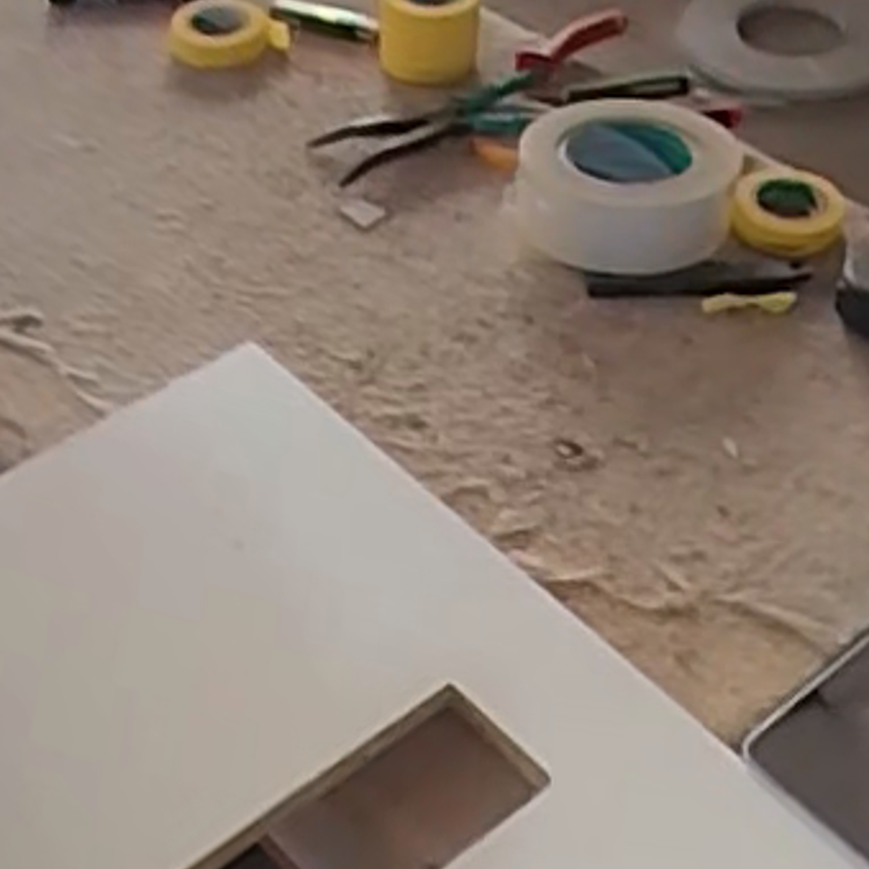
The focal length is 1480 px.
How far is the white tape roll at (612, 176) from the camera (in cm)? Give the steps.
Opposite edges: (513, 174), (740, 174)
Actual size ≈ 13.3 cm
Size in pixels = 740 - 513 = 227 px
Depth = focal length * actual size / size in pixels = 1480 * 13.3 / 227 = 86.7 cm
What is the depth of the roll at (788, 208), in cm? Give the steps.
Opposite edges: (730, 213), (847, 213)
Actual size ≈ 6.8 cm
Size in pixels = 847 - 730 = 117 px
Depth = focal length * actual size / size in pixels = 1480 * 6.8 / 117 = 86.0 cm
